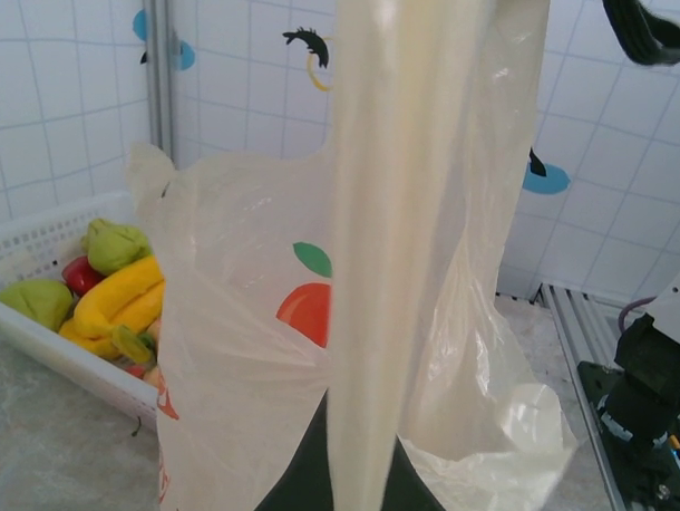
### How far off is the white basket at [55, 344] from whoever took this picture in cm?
34.7

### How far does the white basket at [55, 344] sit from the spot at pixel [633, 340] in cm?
53.8

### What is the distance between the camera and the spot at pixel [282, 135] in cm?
77.7

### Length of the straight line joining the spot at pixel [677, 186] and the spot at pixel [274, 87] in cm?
66.3

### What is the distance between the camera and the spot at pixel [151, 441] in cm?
40.2

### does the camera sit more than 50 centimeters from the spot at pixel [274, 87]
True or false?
true

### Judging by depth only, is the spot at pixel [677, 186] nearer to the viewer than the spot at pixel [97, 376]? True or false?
false

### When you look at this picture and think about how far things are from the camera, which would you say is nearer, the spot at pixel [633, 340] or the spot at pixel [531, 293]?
spot at pixel [633, 340]

